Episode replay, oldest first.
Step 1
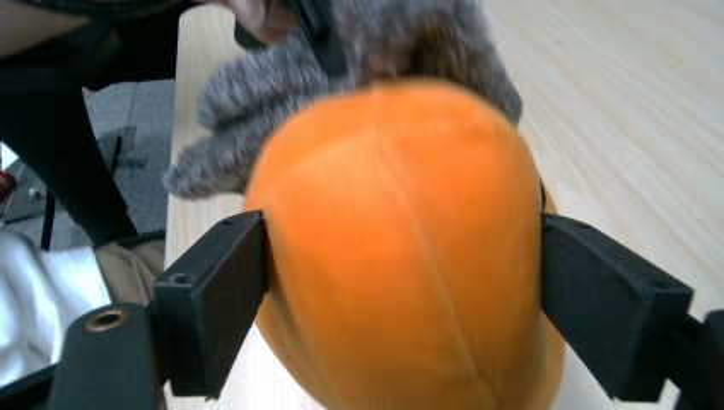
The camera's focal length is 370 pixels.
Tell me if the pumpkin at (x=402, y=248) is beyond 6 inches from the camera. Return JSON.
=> {"result": false}
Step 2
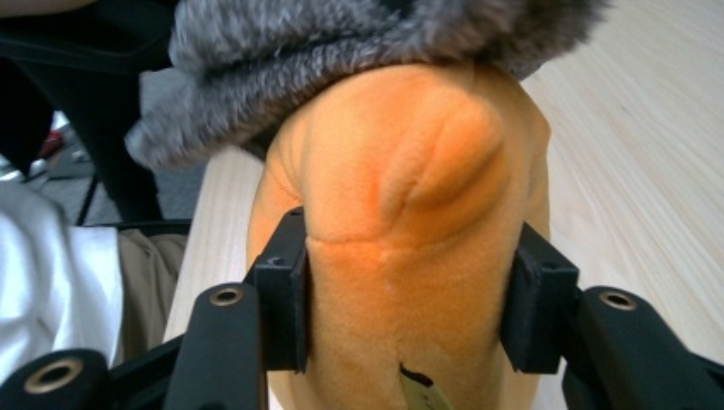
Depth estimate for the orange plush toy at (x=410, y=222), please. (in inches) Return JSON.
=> {"result_in": 2.7}
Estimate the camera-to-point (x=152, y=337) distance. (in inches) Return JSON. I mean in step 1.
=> {"result_in": 2.6}
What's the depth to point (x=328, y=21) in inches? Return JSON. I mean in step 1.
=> {"result_in": 4.7}
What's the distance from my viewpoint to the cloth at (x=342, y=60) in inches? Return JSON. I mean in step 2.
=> {"result_in": 3.0}
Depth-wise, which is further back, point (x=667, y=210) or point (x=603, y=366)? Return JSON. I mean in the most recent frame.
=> {"result": "point (x=667, y=210)"}
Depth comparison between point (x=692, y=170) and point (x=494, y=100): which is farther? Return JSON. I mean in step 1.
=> {"result": "point (x=692, y=170)"}
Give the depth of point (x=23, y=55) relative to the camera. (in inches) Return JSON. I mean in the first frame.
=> {"result_in": 11.3}
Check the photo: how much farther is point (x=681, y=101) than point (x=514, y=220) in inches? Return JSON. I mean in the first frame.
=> {"result_in": 7.5}
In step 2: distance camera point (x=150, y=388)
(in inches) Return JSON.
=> {"result_in": 2.5}
